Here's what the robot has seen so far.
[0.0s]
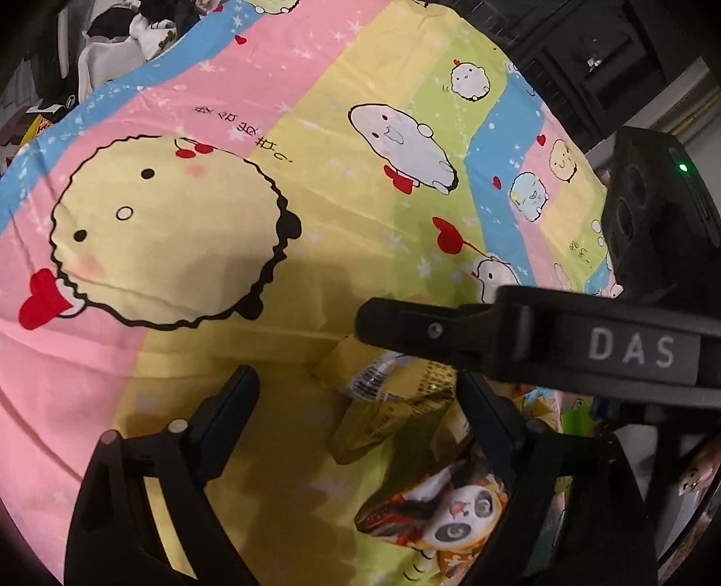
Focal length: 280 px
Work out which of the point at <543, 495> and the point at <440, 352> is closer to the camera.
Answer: the point at <543, 495>
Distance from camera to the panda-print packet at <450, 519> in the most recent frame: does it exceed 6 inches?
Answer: no
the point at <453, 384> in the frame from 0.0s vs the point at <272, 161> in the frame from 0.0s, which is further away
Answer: the point at <272, 161> in the frame from 0.0s
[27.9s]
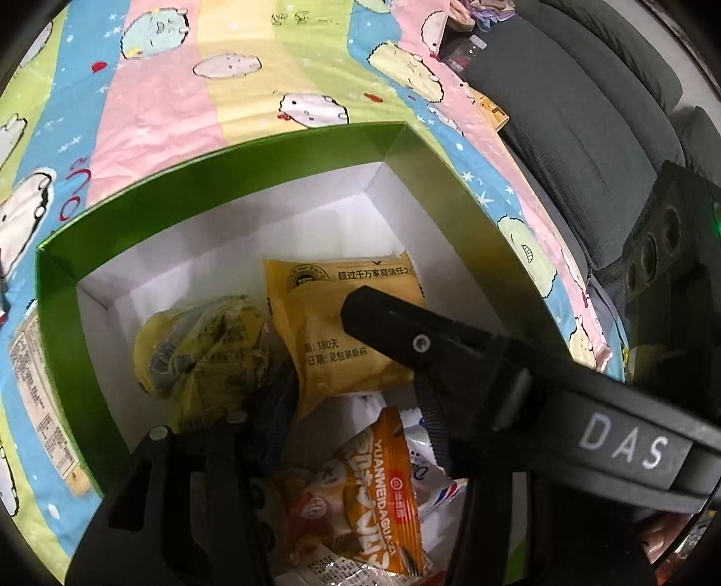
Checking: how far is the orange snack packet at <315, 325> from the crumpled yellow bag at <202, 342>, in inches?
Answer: 1.8 inches
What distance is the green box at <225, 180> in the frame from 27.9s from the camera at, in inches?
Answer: 4.1 inches
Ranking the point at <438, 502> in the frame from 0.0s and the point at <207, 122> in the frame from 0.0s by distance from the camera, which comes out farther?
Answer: the point at <207, 122> in the frame from 0.0s
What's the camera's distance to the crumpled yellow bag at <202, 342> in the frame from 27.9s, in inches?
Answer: 3.3 inches
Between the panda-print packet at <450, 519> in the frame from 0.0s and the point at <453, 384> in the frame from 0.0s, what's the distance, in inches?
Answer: 2.5 inches
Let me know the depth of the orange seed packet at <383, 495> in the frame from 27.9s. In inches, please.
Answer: 3.1 inches
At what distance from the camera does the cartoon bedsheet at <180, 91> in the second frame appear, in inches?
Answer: 6.7 inches
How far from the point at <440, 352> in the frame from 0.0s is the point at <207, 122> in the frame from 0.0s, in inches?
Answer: 8.3 inches
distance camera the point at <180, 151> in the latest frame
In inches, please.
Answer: 6.0 inches
